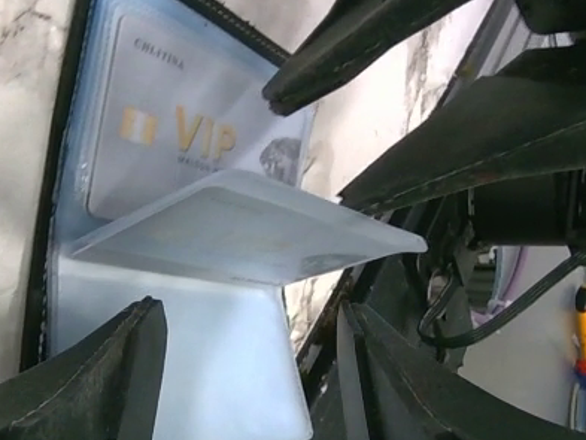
### Please report the distance between the lens and the point at <306, 102>. Report lengths in inches.
Approximately 5.7 inches.

### Check whether the distance from the camera to the pale blue card at <175, 124> is below 10 inches. Write 1 for yes and 0 for no.
1

### depth of the point at <184, 355>
Report lengths in inches.
Approximately 6.8 inches.

### Tell me how far into the scene the point at <114, 230> sits, measured from the camera. Report lengths in inches.
Approximately 5.7 inches.

### Range to the point at <242, 342>? Report lengths in inches.
Approximately 7.6 inches.

### What is the depth value of the point at <297, 261>? Report lengths in inches.
Approximately 7.2 inches.

